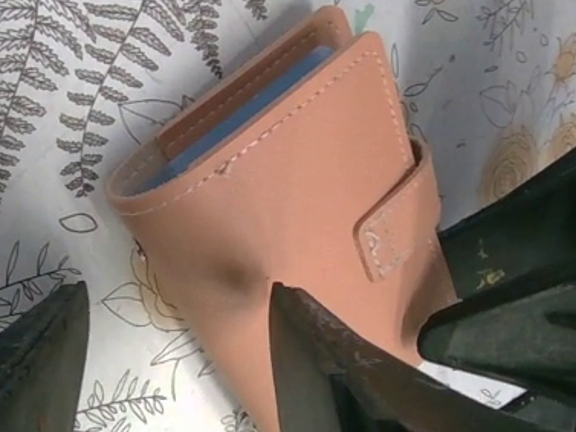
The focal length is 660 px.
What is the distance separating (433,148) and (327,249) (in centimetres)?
7.8

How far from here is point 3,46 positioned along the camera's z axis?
122 millimetres

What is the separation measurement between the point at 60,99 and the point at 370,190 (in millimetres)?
80

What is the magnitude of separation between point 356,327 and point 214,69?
0.079 metres

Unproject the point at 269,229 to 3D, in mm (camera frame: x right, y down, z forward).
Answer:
(-5, 3, 153)

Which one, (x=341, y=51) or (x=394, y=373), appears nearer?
(x=394, y=373)

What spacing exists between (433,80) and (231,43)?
0.084m

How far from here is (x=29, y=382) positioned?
0.083m

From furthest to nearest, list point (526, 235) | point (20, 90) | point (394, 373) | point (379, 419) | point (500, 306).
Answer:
1. point (526, 235)
2. point (500, 306)
3. point (20, 90)
4. point (394, 373)
5. point (379, 419)

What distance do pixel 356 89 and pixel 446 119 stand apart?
81mm

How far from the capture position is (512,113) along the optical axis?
257mm

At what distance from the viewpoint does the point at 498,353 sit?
18.9 cm

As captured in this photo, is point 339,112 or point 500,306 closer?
point 339,112

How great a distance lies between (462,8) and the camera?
22.1cm

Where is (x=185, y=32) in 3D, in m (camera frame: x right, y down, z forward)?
(-0.024, -0.042, 0.150)

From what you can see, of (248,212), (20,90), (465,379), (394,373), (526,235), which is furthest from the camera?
(465,379)

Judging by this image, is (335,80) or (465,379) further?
(465,379)

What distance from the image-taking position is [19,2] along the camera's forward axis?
0.122m

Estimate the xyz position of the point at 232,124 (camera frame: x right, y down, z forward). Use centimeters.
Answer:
(-1.3, -2.1, 15.3)

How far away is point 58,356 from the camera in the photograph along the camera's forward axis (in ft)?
0.319

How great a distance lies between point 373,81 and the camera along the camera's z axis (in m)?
0.160

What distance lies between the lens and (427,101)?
21.9cm

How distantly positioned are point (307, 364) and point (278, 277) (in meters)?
0.059
